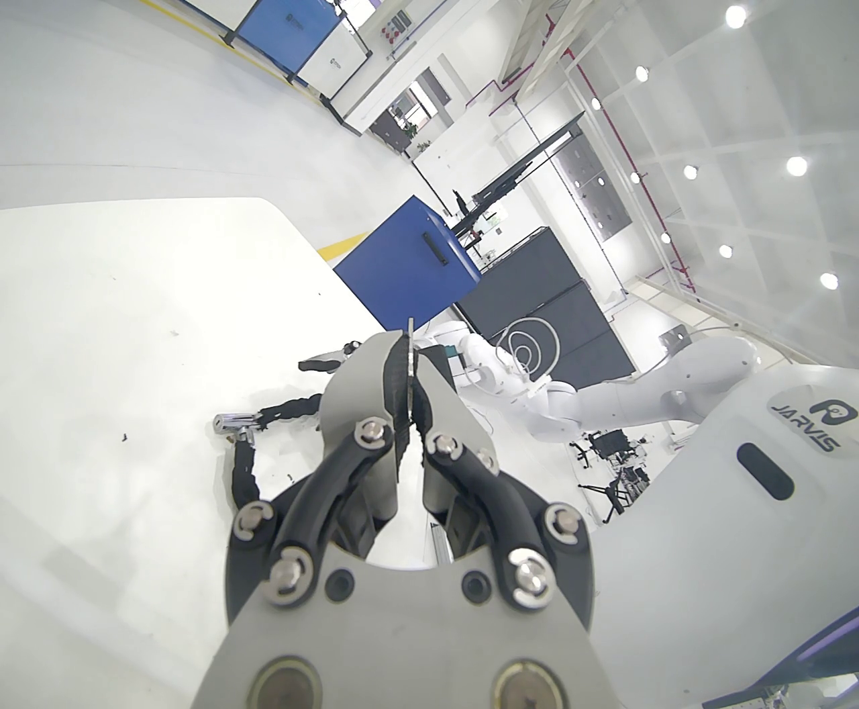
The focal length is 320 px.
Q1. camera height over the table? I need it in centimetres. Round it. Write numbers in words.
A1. Thirty-one centimetres.

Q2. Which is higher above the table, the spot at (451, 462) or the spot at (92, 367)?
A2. The spot at (451, 462).

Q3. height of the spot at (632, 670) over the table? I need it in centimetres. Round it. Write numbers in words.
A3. Twenty centimetres.

